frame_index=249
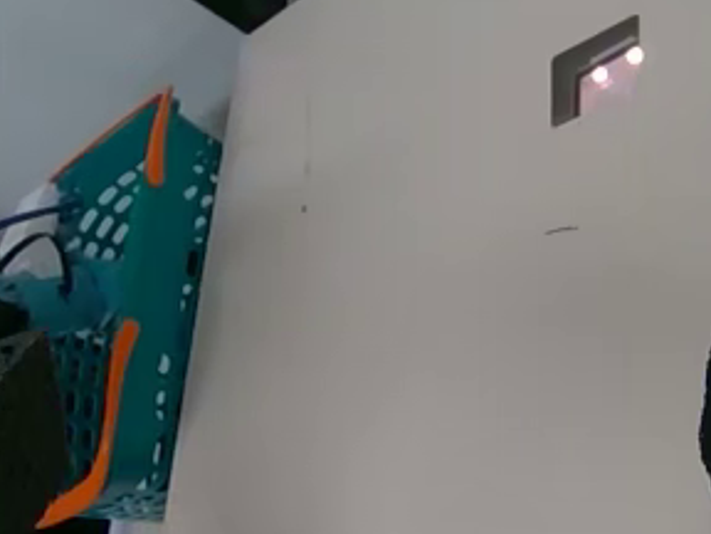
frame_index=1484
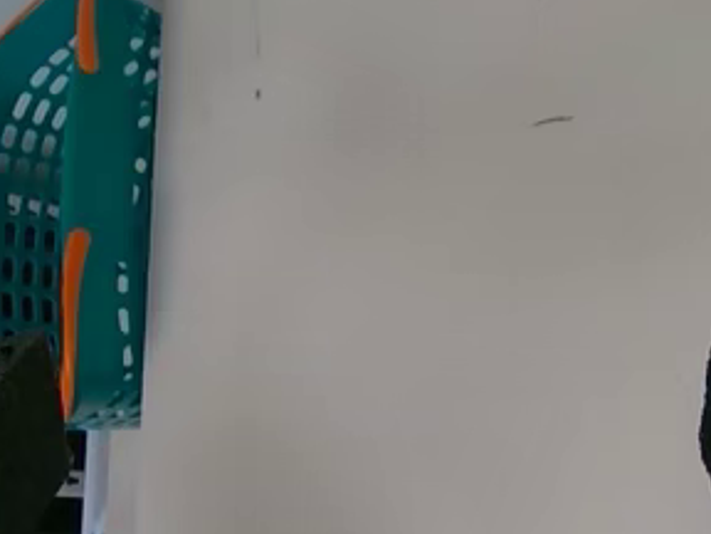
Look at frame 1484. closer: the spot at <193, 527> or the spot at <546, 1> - The spot at <546, 1>
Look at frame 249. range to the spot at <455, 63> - 0.672 metres
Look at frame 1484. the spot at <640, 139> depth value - 0.442 metres
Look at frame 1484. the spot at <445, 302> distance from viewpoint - 0.512 metres
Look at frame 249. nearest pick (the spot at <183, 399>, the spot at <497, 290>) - The spot at <497, 290>
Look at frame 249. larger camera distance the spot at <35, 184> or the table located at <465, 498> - The spot at <35, 184>
